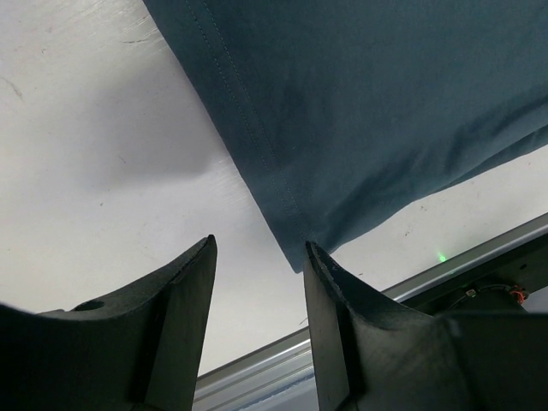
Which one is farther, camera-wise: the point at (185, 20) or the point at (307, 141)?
The point at (307, 141).
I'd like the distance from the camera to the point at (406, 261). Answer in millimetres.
265 mm.
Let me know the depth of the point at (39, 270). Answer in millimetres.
195 mm.
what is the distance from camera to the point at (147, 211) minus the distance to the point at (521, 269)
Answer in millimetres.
-101 mm.
